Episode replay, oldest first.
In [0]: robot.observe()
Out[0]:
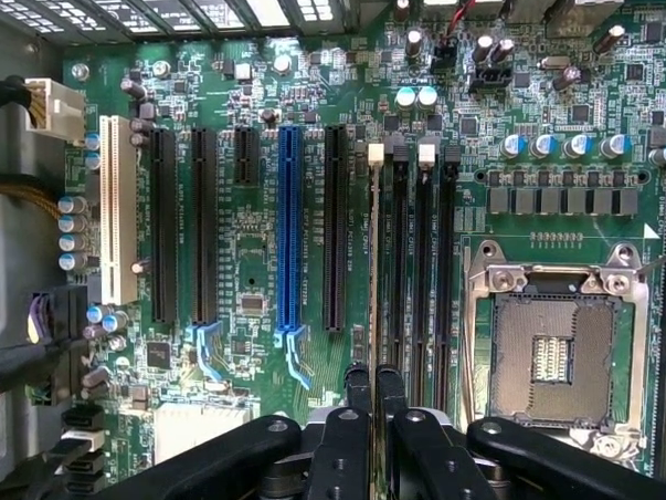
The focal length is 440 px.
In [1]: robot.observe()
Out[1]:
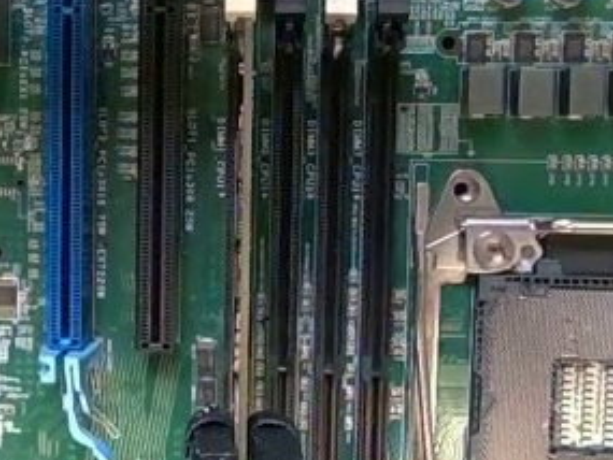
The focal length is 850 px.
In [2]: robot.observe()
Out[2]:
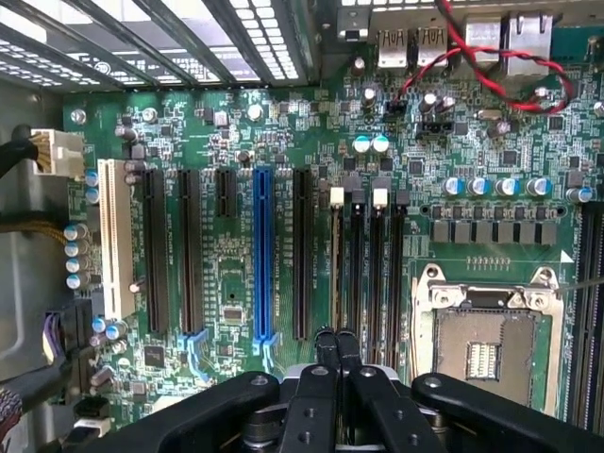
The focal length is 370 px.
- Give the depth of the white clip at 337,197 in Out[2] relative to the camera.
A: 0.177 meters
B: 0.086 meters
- A
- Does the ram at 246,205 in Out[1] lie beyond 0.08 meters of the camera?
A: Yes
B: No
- A
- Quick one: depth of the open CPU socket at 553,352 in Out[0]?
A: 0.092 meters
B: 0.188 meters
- B
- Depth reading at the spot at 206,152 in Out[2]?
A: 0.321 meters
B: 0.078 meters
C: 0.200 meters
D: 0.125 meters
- C
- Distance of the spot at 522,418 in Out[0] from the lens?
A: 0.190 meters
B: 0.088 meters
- A
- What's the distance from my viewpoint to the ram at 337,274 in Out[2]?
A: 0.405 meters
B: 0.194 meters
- B
